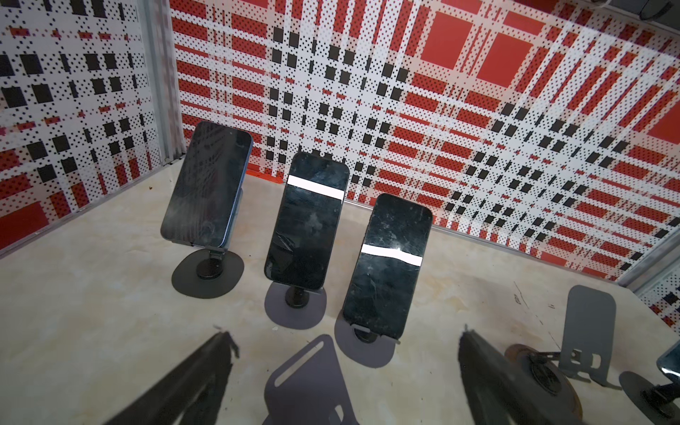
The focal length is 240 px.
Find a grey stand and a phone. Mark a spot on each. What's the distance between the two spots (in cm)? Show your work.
Grey stand: at (303, 317), depth ~ 31.5 cm
Phone: at (303, 236), depth ~ 28.3 cm
Offset across the image ~ 10.4 cm
Depth offset = 31.5 - 28.3 = 3.2 cm
Straight-line distance = sqrt(offset across the image**2 + depth offset**2) = sqrt(10.4**2 + 3.2**2) = 10.9 cm
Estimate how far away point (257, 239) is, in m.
0.402
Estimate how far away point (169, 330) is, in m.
0.263
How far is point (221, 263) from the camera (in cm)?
34.1
